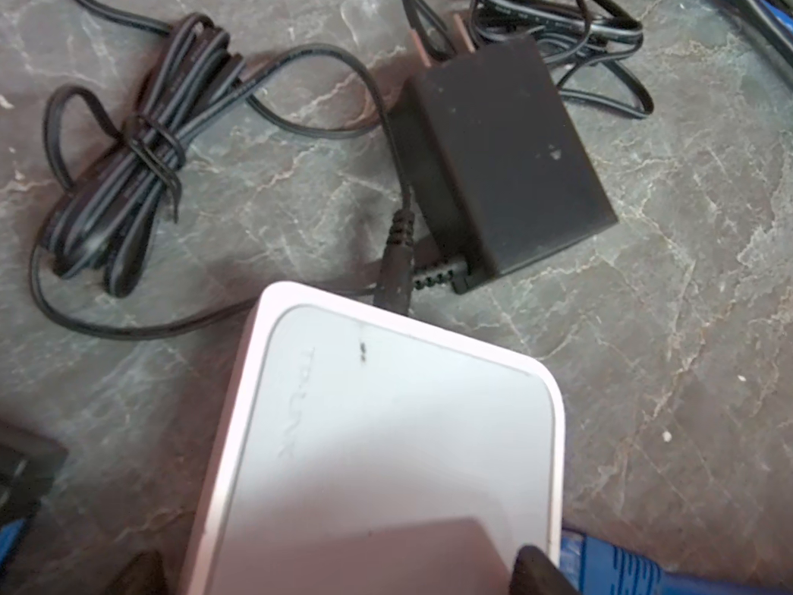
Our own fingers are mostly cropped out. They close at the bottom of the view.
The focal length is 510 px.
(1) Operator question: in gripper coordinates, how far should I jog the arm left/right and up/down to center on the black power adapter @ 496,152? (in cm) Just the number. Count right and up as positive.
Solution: (+3.8, +6.1)
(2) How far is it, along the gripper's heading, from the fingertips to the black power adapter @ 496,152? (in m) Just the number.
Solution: 0.055
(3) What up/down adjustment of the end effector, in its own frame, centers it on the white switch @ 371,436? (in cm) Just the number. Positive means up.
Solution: +2.3
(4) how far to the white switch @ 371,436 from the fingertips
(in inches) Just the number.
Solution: 1.0
